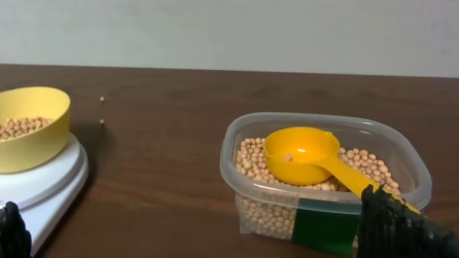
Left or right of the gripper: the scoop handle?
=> Right.
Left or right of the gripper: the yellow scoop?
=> Right.
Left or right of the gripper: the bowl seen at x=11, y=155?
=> Left.
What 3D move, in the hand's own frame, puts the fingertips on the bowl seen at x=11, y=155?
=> Left: 15.7 cm, down: 9.0 cm and forward: 18.7 cm.
